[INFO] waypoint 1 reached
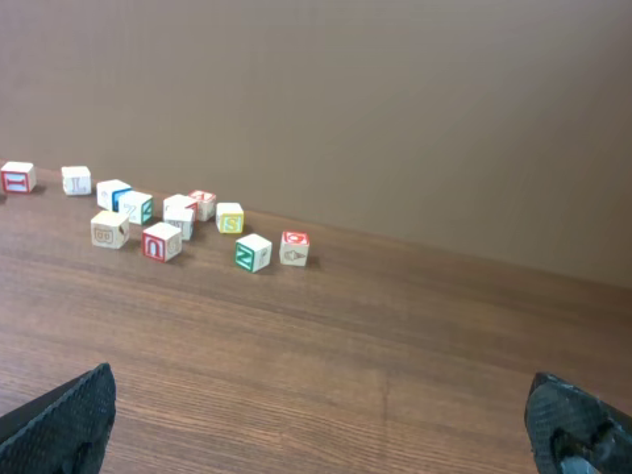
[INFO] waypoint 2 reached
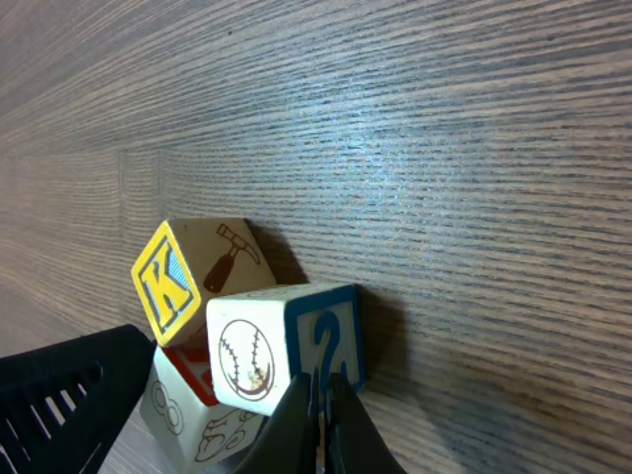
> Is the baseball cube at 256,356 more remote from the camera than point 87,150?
No.
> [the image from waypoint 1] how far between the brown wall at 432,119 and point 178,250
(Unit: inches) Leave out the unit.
14.1
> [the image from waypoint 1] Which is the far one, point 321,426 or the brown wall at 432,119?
brown wall at 432,119
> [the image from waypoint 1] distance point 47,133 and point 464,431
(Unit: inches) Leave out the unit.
25.4
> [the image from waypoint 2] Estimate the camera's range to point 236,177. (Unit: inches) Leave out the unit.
5.9
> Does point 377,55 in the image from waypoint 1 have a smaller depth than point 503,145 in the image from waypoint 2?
No.
